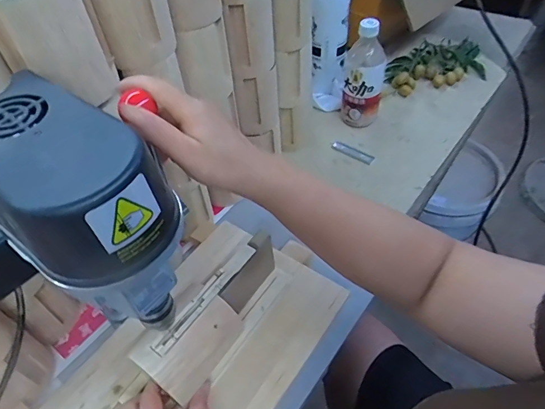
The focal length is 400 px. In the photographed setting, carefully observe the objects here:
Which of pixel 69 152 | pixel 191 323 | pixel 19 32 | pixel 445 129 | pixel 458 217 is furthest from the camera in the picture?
pixel 458 217

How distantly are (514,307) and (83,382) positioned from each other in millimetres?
442

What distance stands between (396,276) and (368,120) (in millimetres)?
451

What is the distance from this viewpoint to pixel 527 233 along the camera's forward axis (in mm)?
1486

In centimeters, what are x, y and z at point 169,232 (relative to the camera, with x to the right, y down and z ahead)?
(-6.5, 1.8, 25.4)

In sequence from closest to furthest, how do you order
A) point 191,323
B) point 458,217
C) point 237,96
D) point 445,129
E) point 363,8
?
point 191,323, point 237,96, point 445,129, point 363,8, point 458,217

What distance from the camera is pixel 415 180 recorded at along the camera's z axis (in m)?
0.68

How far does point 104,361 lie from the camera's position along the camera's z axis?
465mm

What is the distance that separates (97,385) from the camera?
451mm

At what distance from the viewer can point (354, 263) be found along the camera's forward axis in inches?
13.96

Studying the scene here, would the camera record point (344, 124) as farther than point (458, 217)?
No

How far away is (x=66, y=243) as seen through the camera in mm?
218

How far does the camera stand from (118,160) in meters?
0.22

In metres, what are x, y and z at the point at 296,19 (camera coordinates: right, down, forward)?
(0.032, -0.253, 0.553)

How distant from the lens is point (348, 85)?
701 millimetres

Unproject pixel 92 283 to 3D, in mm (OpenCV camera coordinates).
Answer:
(-106, 46, 236)

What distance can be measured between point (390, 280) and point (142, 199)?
8.92 inches

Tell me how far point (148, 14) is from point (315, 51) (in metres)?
0.45

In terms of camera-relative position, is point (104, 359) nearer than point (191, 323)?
No

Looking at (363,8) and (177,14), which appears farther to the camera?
(363,8)

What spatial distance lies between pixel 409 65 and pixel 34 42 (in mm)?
745

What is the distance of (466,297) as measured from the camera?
0.34 meters

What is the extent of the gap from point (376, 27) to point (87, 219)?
0.57 meters
